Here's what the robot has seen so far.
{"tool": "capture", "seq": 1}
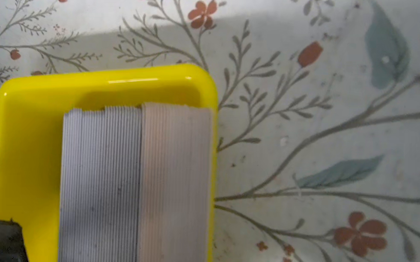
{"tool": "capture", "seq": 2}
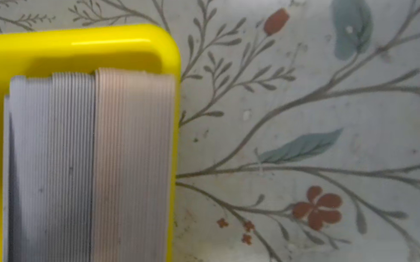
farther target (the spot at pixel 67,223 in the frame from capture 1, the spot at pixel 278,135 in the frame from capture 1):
the spot at pixel 278,135 in the frame from capture 1
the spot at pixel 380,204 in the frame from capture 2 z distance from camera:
12.8 centimetres
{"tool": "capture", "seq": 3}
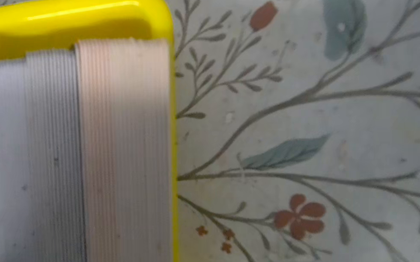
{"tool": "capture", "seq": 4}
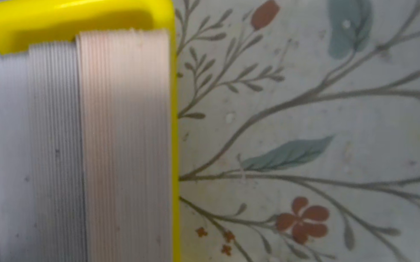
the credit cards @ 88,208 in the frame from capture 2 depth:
7.9 centimetres
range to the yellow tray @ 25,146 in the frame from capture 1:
11.4 centimetres
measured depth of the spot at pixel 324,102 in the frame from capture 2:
12.7 centimetres
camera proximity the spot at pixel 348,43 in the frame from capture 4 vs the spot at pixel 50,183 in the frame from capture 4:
the spot at pixel 50,183 in the frame from capture 4
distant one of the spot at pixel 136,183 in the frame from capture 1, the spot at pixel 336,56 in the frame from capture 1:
the spot at pixel 336,56 in the frame from capture 1
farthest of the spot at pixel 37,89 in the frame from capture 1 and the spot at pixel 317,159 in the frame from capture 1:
the spot at pixel 317,159 in the frame from capture 1
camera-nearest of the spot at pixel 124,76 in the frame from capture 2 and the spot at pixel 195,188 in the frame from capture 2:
the spot at pixel 124,76 in the frame from capture 2
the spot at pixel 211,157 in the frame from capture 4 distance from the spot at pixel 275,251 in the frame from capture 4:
3.9 centimetres
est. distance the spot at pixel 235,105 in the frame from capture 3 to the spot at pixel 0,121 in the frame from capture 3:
8.1 centimetres
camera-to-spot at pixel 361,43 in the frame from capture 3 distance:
11.7 centimetres
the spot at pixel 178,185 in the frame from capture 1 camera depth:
9.3 centimetres
